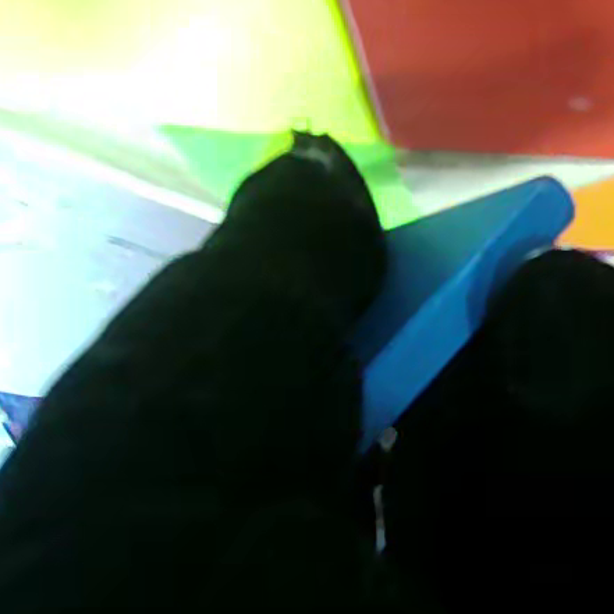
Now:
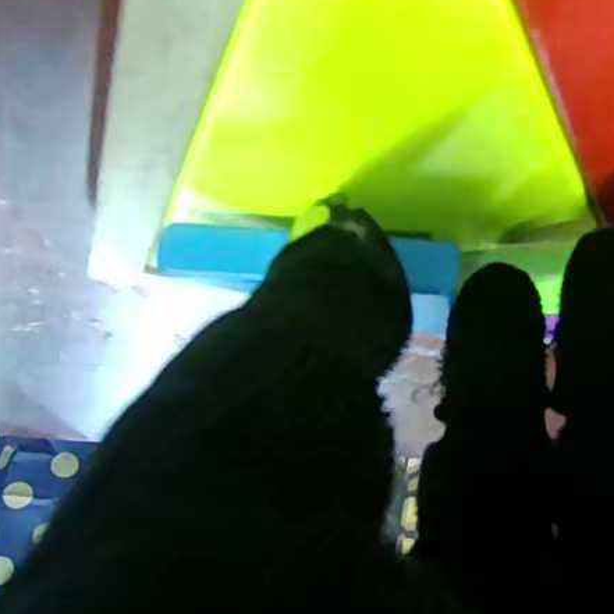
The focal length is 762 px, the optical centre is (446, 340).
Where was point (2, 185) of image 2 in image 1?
out of view
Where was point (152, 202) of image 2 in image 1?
out of view
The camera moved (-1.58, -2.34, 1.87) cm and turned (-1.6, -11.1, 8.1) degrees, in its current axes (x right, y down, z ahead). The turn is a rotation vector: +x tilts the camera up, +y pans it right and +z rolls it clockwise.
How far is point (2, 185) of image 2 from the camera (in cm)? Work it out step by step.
In image 1: out of view, so can't triangulate
Estimated depth ~ 12.6 cm
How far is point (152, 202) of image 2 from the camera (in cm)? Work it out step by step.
In image 1: out of view, so can't triangulate
Estimated depth ~ 12.0 cm
